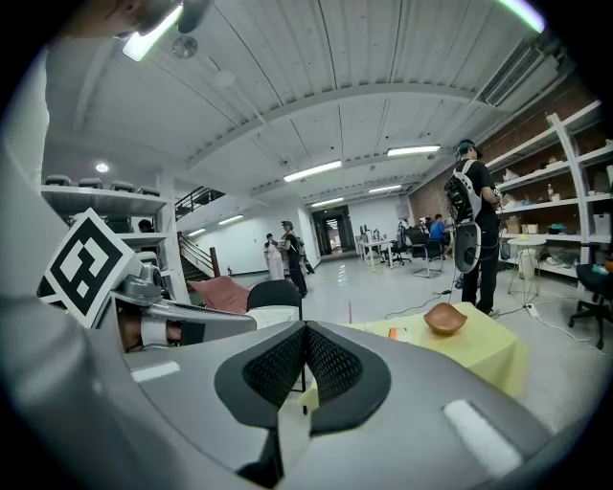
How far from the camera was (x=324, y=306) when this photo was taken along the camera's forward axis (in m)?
2.195

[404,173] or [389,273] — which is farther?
[404,173]

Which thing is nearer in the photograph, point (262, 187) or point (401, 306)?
point (401, 306)

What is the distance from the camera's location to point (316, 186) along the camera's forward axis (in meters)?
4.442

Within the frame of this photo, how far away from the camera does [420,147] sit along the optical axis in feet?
6.734

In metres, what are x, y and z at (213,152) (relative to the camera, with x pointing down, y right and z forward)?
(-1.473, -1.428, 1.725)

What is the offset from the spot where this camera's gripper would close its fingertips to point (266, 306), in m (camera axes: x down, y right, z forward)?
(0.371, -0.295, 0.909)

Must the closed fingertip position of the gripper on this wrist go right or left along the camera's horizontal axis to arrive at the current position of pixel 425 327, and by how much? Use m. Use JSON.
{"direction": "right", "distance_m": 0.667}

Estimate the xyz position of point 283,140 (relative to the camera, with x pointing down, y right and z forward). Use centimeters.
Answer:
(-189.5, -40.4, 214.1)

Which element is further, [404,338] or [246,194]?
[246,194]

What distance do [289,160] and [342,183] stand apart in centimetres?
235.7

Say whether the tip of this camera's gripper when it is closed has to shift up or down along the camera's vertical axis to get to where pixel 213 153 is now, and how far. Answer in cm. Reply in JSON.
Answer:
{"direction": "up", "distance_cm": 151.9}

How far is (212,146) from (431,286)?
4.063m

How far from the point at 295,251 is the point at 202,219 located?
14.209 ft

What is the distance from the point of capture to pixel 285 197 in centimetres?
456.6

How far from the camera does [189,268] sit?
420.7 cm

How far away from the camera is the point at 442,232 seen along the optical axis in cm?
283.9

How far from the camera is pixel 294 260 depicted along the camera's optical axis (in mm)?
3009

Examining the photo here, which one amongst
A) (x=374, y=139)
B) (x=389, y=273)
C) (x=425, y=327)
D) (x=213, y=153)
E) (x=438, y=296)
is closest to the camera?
(x=425, y=327)

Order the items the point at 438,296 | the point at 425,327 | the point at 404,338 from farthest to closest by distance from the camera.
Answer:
1. the point at 438,296
2. the point at 425,327
3. the point at 404,338

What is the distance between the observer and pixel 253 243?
4830mm

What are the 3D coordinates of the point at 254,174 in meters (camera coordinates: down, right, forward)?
(-1.757, -1.241, 3.059)

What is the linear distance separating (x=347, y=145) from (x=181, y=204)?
6.508 m

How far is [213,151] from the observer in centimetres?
172.3

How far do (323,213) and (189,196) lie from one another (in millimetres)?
5443

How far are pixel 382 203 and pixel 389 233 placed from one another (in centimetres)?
116.7

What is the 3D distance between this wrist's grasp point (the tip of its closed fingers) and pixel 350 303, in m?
2.216
